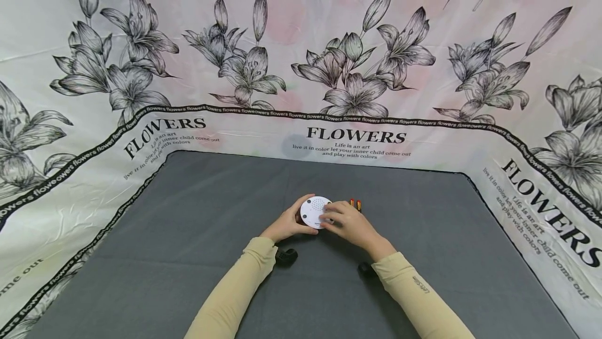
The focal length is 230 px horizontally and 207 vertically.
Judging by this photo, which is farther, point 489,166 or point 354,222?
point 489,166

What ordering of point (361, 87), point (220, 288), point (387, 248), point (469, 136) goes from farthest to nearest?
point (469, 136)
point (361, 87)
point (387, 248)
point (220, 288)

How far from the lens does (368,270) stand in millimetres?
489

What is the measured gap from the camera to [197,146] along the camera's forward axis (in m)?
0.803

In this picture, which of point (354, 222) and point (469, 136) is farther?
point (469, 136)

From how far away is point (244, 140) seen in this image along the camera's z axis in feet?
2.493

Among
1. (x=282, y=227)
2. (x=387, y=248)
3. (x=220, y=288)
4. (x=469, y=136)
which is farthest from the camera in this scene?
(x=469, y=136)

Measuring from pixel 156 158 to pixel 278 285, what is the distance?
54.9 centimetres

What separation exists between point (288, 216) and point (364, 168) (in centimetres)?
39.2

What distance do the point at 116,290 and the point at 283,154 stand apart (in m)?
0.563

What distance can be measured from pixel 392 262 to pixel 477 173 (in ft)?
1.760

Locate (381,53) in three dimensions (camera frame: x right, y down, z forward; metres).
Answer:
(0.205, -0.308, 0.546)

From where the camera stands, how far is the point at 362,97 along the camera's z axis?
626mm

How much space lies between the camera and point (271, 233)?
0.506 meters

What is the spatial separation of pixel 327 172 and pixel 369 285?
15.85 inches

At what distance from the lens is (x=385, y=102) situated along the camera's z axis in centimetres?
63.8

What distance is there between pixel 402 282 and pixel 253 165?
57.2 centimetres

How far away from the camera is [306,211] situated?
0.561 m

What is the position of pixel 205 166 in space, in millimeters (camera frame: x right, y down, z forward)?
(-309, -14, 773)

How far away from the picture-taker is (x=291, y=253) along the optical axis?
1.682ft

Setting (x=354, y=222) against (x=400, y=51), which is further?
(x=400, y=51)

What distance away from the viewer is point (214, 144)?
2.550 ft

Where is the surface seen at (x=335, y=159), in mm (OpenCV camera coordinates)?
(134, -39, 788)
